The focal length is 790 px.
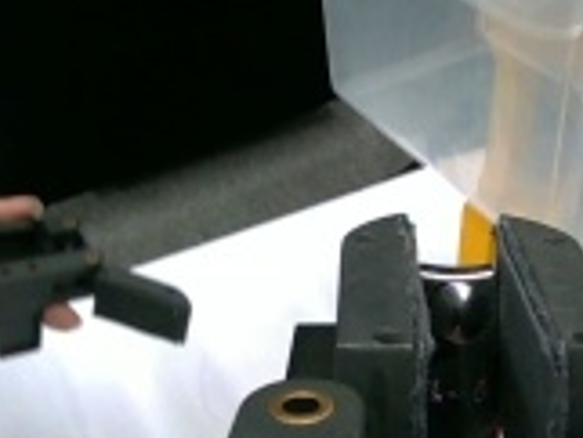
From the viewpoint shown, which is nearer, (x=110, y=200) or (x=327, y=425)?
(x=327, y=425)

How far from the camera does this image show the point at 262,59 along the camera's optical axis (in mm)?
1538

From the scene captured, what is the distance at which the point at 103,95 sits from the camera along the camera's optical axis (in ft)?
4.715

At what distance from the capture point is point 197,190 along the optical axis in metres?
1.693

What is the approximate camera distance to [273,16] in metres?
1.488

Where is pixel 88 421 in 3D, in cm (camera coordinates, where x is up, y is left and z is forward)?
(-10.8, 10.6, 43.1)

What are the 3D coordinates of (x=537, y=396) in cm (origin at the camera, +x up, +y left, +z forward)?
(-1.7, -2.4, 7.3)

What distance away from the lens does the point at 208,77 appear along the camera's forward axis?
1.511 meters

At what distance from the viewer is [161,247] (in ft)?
5.105

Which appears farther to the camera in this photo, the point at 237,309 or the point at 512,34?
the point at 237,309

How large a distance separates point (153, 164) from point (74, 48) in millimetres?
312

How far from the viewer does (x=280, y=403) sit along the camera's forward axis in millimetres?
67

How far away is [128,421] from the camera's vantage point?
0.429 m

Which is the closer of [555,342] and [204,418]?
[555,342]

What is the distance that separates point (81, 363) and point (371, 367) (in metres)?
0.419

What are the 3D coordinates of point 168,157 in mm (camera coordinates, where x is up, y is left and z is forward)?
(122, 239, 1615)

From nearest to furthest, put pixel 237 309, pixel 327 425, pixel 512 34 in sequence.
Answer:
pixel 327 425, pixel 512 34, pixel 237 309

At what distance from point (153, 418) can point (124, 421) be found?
15mm

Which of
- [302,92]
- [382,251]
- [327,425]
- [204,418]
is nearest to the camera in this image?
[327,425]

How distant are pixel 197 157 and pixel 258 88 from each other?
0.657 feet

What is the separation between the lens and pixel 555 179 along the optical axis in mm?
177

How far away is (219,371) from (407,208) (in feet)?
0.620

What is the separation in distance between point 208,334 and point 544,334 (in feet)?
1.356
